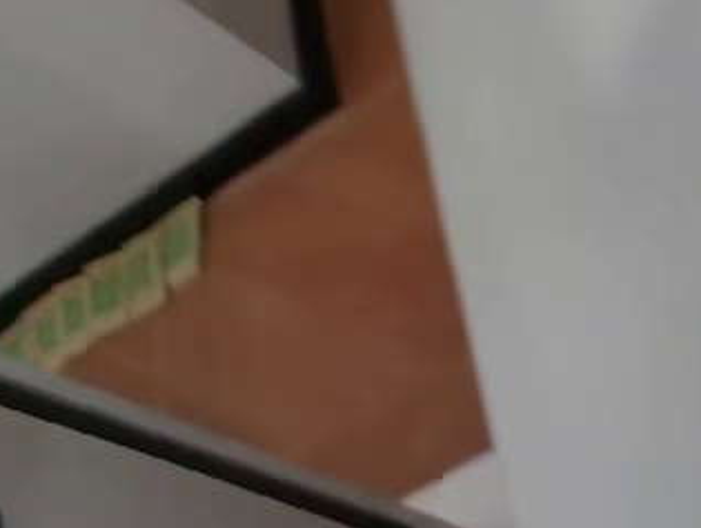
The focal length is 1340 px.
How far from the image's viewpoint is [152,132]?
1.60 meters

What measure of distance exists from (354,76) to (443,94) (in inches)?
48.45

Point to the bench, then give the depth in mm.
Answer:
[666,203], 316 mm

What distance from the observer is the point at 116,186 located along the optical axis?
1.67 meters

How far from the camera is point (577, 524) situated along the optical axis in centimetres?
30.1

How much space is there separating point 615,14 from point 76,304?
1485 millimetres

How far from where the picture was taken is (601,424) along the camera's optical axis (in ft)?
1.00

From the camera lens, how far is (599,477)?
0.988ft

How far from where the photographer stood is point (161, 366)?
1628 millimetres

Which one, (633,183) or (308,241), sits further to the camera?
(308,241)

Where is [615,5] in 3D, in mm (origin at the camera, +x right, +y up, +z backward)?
(70, 69, -351)

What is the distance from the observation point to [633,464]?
11.70 inches

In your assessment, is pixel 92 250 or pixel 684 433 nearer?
pixel 684 433

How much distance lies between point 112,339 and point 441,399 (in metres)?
0.54

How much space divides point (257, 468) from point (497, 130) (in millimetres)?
342

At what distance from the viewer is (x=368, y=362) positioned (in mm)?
1412

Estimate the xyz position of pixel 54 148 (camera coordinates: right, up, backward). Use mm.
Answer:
(-341, 135, -1593)

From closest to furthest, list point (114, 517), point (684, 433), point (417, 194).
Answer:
point (684, 433) → point (114, 517) → point (417, 194)
